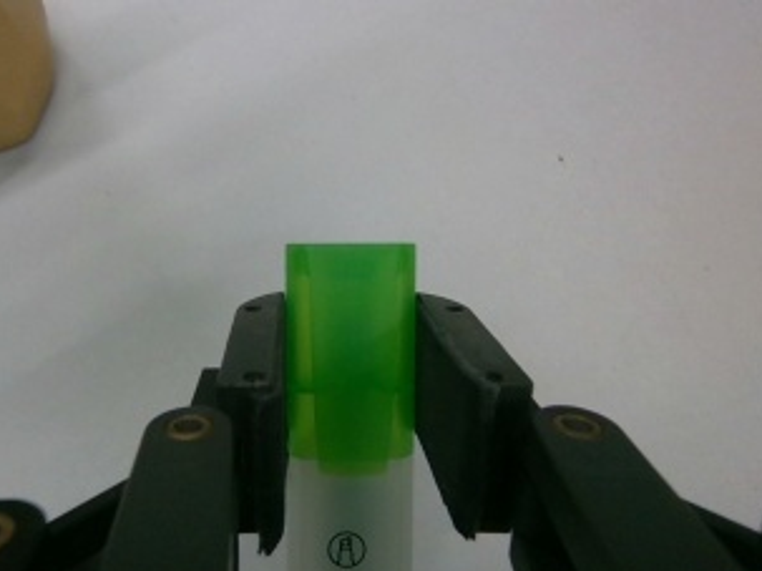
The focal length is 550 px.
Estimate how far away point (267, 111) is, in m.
0.193
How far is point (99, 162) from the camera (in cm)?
18.6
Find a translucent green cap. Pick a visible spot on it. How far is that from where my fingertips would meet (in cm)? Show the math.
Where the fingertips would meet: pixel (353, 333), depth ≈ 11.2 cm
Translucent green cap: pixel (350, 282), depth ≈ 9.1 cm
Ahead = object depth - fingertip depth = 9.1 - 11.2 = -2.1 cm
Right of the fingertips ≈ -0.3 cm
Down from the fingertips ≈ -1.0 cm
Total distance = √(ahead² + right² + down²) = √((-2.1)² + (-0.3)² + (-1.0)²) = 2.3 cm
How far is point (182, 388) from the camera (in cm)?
16.2
